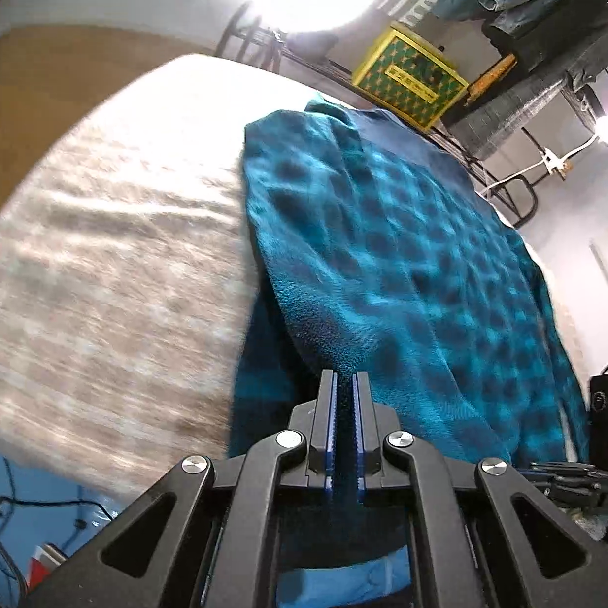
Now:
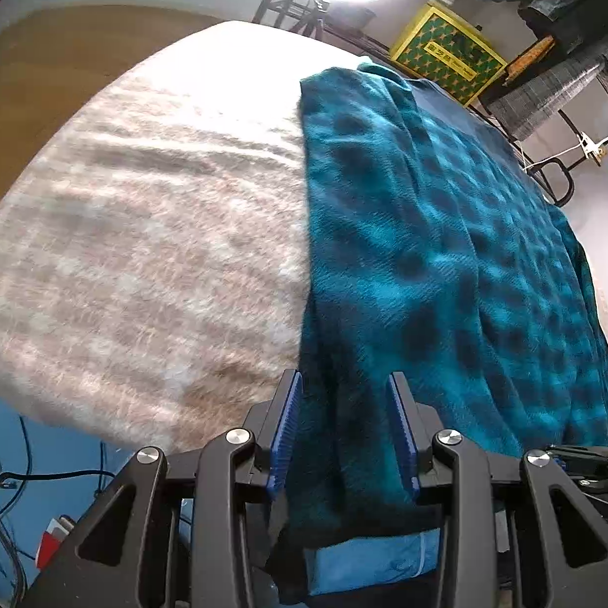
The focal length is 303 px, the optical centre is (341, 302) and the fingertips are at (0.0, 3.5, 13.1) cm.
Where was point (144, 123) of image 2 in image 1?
[95, 182]
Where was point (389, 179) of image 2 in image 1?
[322, 230]
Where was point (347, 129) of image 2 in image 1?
[285, 177]
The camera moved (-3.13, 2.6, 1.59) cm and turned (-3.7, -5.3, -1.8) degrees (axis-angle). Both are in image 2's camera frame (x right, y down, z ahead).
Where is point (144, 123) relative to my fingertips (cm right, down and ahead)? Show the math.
In image 1: (95, 182)
Lens distortion: too large to triangulate
Depth by eye ≈ 18.0 cm
Right of the camera ≈ -16.5 cm
Down from the camera ≈ -15.0 cm
Offset = (right, down, depth) - fingertips = (-16.5, -15.0, 18.0) - (0.0, 3.5, 13.1) = (-16.5, -18.5, 4.9) cm
Between the fingers? no
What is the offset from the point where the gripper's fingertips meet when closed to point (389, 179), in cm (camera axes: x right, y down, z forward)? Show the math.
In image 1: (322, 230)
Lens distortion: too large to triangulate
Depth by eye ≈ 23.5 cm
Right of the camera ≈ 4.0 cm
Down from the camera ≈ -10.2 cm
Offset = (right, down, depth) - fingertips = (4.0, -10.2, 23.5) - (0.0, 3.5, 13.1) = (4.0, -13.7, 10.4) cm
Between the fingers? no
